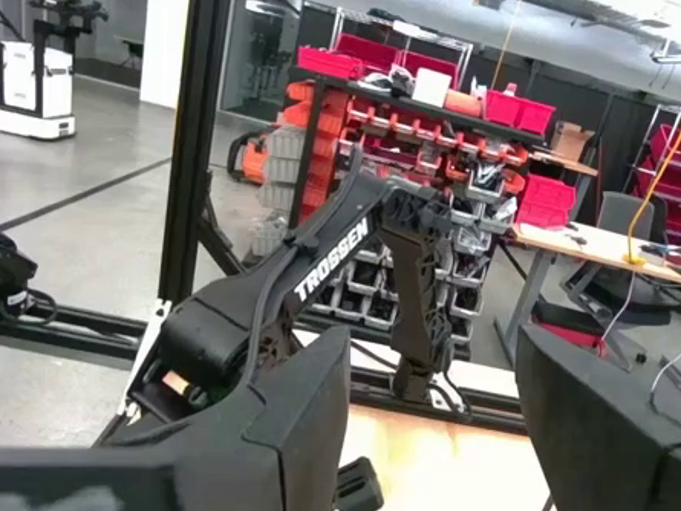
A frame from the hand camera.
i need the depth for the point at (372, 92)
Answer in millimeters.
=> 2160
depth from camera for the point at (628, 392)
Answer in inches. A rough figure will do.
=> 3
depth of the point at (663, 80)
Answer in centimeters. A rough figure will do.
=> 454
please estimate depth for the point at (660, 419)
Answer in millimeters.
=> 61
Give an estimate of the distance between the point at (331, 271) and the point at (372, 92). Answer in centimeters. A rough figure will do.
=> 191
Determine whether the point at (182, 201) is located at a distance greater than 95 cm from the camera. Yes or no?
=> no
